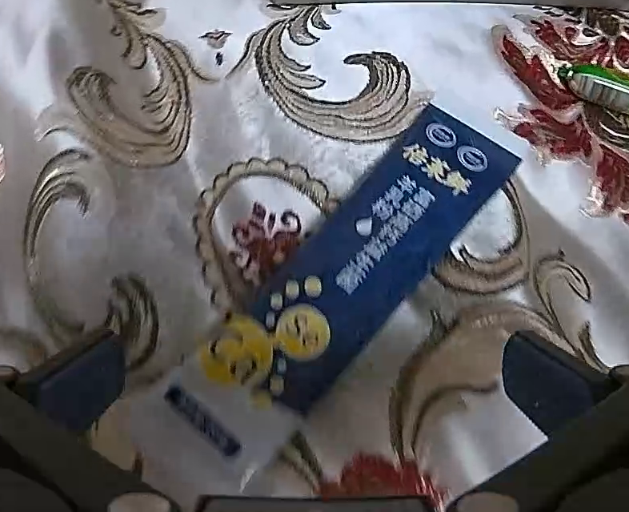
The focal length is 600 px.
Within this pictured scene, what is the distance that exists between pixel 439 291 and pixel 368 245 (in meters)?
0.031

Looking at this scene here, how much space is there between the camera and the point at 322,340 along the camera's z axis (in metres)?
0.185

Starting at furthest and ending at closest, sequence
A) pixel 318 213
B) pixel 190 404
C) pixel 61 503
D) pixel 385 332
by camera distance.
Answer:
pixel 318 213 > pixel 385 332 > pixel 190 404 > pixel 61 503

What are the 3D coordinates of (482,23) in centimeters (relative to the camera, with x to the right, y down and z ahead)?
(7.9, -10.6, 25.2)

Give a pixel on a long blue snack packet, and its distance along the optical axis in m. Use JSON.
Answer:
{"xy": [357, 268], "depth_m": 0.193}

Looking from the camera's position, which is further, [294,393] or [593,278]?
[593,278]

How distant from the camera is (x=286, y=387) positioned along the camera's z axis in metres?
0.180

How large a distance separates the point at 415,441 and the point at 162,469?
7.9 centimetres

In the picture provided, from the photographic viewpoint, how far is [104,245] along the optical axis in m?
0.192

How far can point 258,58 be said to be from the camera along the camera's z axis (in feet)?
0.793

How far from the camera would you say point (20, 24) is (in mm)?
206

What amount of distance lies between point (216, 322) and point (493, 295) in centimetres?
9.8

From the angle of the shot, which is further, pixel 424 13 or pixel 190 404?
pixel 424 13

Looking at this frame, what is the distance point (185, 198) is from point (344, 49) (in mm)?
96

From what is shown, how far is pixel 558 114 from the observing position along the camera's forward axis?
0.245 meters

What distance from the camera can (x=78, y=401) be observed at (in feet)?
0.365

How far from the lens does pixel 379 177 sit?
0.212m

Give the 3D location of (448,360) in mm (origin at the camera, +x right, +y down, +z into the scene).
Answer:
(45, 36, 197)
